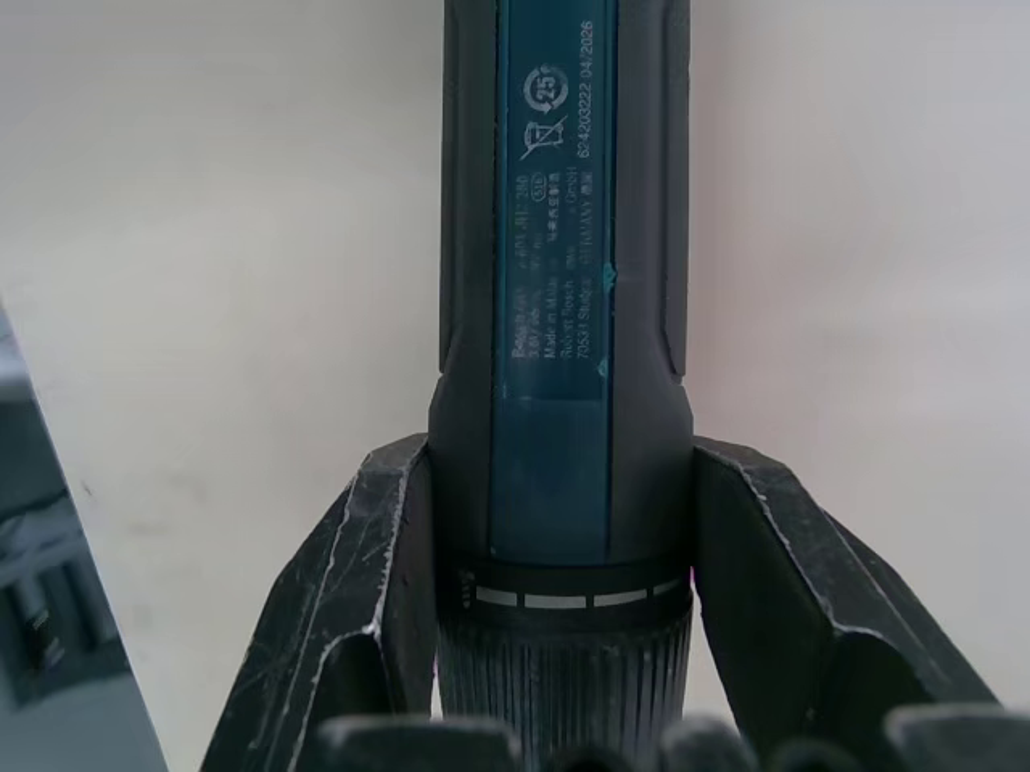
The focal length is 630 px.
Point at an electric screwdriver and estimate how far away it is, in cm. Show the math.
Location: (564, 425)
Edges: (438, 384), (681, 384)
Apparent size = 681 - 438 = 243 px
Physical size: about 3.2 cm
Depth = focal length * physical size / apparent size = 630 * 3.2 / 243 = 8.3 cm
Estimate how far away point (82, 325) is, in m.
0.134
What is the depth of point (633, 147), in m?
0.076
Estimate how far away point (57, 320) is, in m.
0.135
